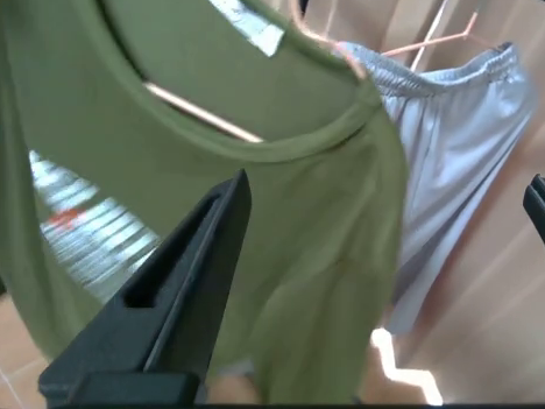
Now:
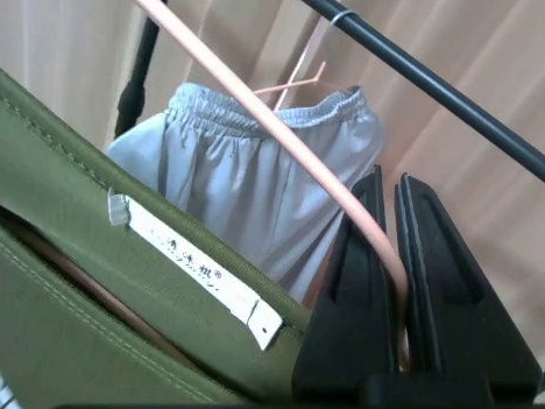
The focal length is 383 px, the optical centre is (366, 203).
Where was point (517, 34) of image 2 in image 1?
out of view
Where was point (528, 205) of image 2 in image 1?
out of view
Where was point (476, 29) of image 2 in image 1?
out of view
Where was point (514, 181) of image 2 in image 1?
out of view
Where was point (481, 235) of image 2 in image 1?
out of view
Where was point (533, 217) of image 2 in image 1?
out of view
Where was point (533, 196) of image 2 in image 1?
out of view
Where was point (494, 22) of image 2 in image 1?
out of view
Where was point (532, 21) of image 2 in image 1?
out of view
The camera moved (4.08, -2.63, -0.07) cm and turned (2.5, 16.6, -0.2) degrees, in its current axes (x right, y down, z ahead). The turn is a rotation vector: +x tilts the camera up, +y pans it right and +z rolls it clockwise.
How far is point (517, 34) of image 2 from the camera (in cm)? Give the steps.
In image 1: out of view, so can't triangulate
Estimated depth: about 58.0 cm
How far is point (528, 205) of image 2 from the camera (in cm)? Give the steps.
In image 1: out of view, so can't triangulate
Estimated depth: about 71.0 cm
